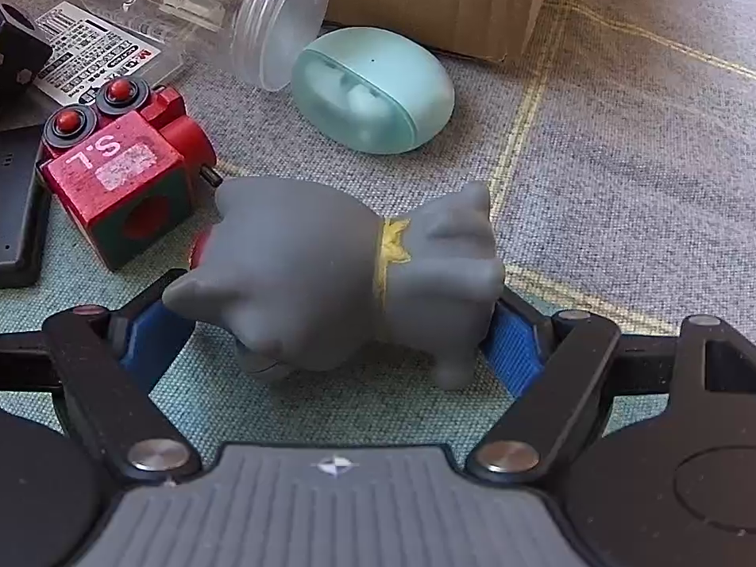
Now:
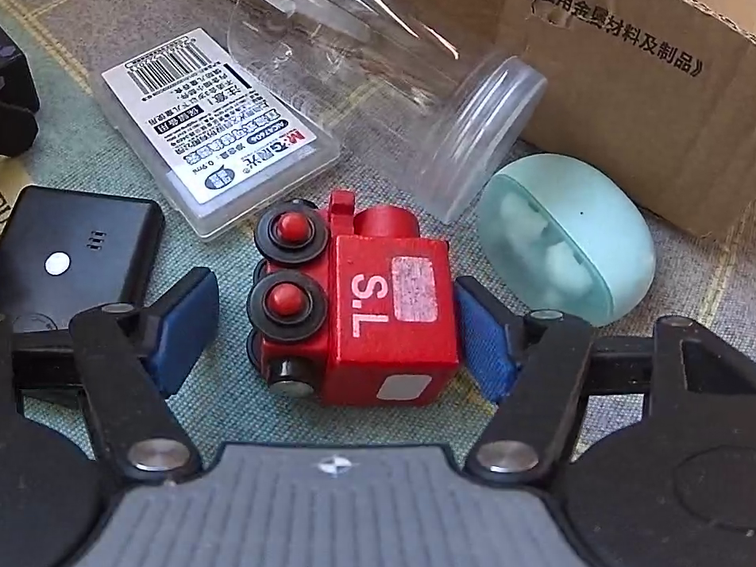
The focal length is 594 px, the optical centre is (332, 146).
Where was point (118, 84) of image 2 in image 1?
hidden
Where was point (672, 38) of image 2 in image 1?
out of view
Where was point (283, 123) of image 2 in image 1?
[134, 48]
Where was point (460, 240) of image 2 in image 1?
[286, 103]
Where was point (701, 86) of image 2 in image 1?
out of view
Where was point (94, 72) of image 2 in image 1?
out of view
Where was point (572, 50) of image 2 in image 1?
out of view
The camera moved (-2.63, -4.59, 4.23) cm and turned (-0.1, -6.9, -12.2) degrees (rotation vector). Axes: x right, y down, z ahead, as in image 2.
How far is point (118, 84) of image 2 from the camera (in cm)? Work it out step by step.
Same point in image 1: hidden, so can't triangulate
Depth by eye ≈ 20.6 cm
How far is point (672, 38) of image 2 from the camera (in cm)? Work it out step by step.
Same point in image 1: out of view, so can't triangulate
Depth by eye ≈ 13.9 cm
